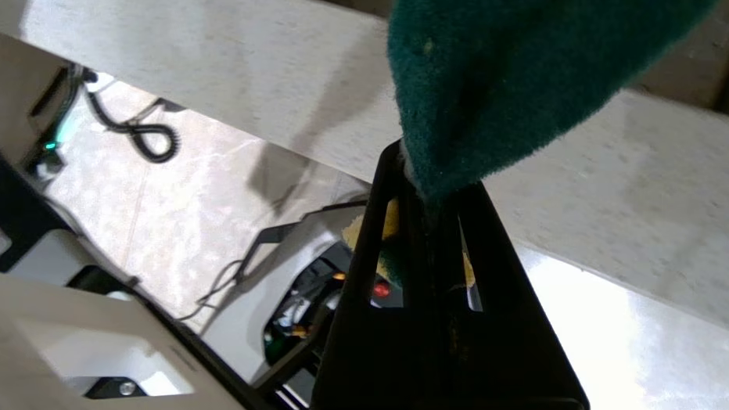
the depth at the surface at (263, 185), in inches?
That's 54.8 inches.
Quick one: depth of the surface at (270, 111), in inches?
I'd estimate 13.6 inches.
How far is the surface at (270, 111) located from the surface at (630, 164), in inches?
About 8.9 inches.
closest to cam between the surface at (590, 131) and the surface at (727, 95)?
The surface at (590, 131) sits closer.
The surface at (630, 164) is how far from the camera, in inches?
I'd estimate 10.5 inches.
